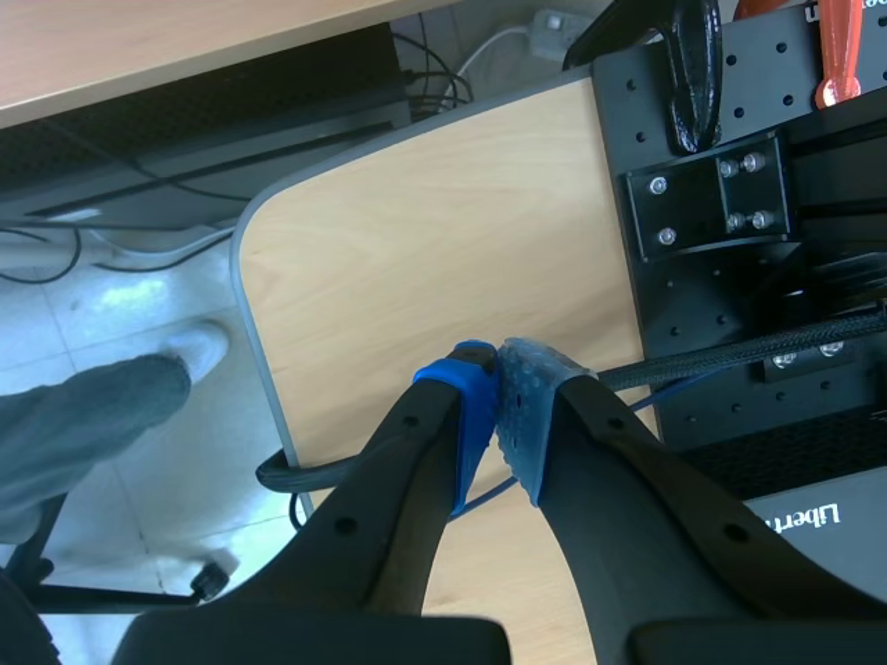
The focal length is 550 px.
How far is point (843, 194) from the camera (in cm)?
23.6
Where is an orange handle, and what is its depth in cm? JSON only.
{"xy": [839, 82], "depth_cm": 31.1}
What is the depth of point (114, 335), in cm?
110.3
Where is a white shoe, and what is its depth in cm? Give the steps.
Position in the image: (201, 345)
Edge pixels: (184, 330), (216, 364)
Apparent size = sqrt((216 - 184)^2 + (364 - 330)^2) = 47 px
Actual size ≈ 9.1 cm
Distance = focal length * actual size / apparent size = 550 * 9.1 / 47 = 106.5 cm
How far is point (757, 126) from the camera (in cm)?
32.2
